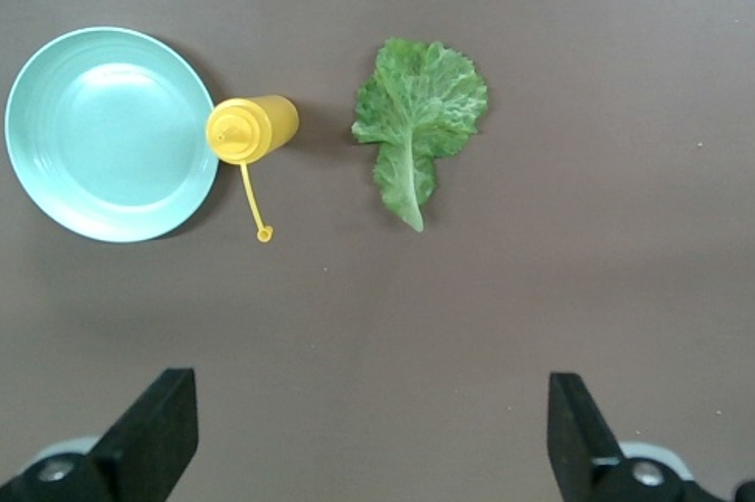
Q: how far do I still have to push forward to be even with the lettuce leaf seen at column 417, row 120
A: 0.392 metres.
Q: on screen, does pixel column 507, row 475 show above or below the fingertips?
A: Below.
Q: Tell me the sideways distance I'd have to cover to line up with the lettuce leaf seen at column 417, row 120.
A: Right by 0.014 metres.
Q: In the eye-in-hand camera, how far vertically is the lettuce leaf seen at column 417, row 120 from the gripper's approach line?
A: Up by 0.059 metres.
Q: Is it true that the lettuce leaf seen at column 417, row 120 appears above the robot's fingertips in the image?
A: Yes.
